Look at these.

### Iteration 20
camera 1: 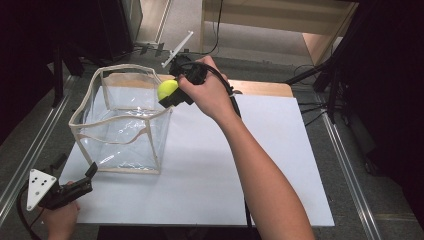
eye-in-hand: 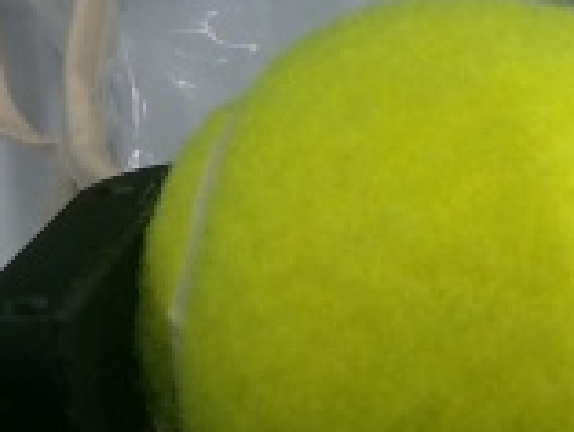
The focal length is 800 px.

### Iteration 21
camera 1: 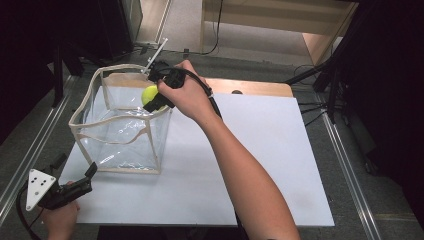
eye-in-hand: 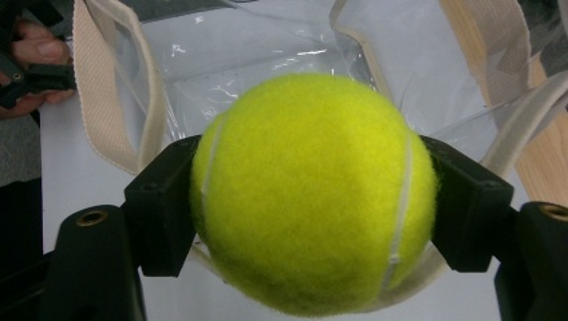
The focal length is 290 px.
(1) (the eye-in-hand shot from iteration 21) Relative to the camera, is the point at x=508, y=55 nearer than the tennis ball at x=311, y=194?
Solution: Nope

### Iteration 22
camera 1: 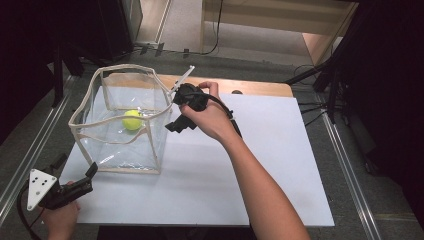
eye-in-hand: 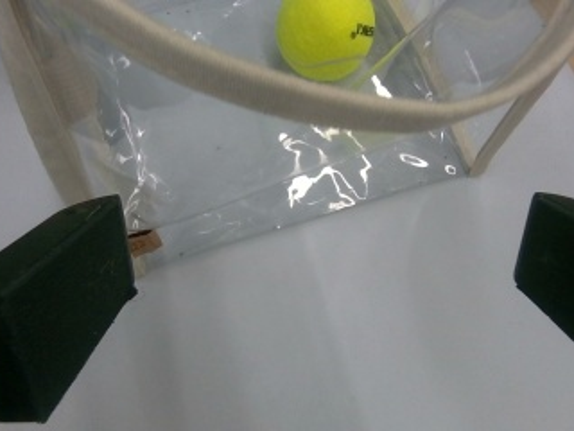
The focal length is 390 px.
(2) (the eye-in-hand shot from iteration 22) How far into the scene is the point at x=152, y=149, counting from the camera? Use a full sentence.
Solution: In camera coordinates, the point at x=152, y=149 has a depth of 27.8 centimetres.
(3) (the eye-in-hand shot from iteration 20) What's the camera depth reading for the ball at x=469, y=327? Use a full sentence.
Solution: From where the picture was taken, the ball at x=469, y=327 is about 6.3 centimetres away.
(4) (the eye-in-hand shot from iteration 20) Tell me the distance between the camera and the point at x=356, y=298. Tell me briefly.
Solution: The point at x=356, y=298 is at a depth of 6.7 centimetres.
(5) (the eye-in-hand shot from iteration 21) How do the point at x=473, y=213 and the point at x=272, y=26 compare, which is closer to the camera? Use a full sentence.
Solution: Measured from the camera, the closer of the point at x=473, y=213 and the point at x=272, y=26 is the point at x=473, y=213.
